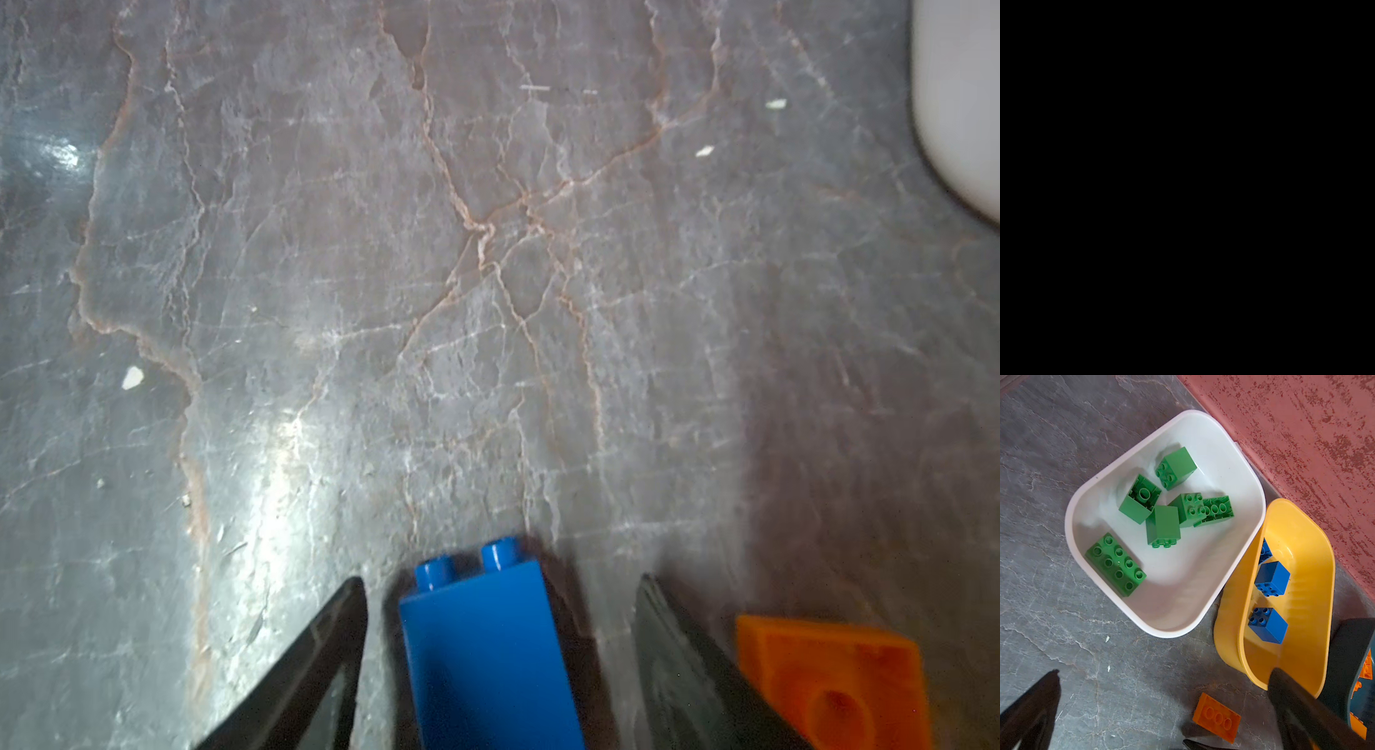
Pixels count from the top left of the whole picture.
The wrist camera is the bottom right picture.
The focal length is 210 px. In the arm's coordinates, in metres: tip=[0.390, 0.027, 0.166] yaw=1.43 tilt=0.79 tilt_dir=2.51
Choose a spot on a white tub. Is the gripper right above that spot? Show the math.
White tub: at (1159, 631)
Spot straight below the gripper: (1100, 640)
Error right in the picture ≈ 0.041 m
Error up in the picture ≈ 0.012 m
Picture right, in the arm's axes = (cos(yaw), sin(yaw)) = (cos(1.43), sin(1.43)) = (0.140, 0.990)
Picture up, in the arm's axes = (-sin(yaw), cos(yaw)) = (-0.990, 0.140)
Move = error right × picture right + error up × picture up = 0.041 × (0.140, 0.990) + 0.012 × (-0.990, 0.140) = (-0.006, 0.042) m
Goal = tip + move = (0.390, 0.027) + (-0.006, 0.042) = (0.384, 0.069) m
Length of the move = √((-0.006)² + 0.042²) = 0.042 m
Lined up (within 0.02 m)? 0.042 ≥ 0.02, so no
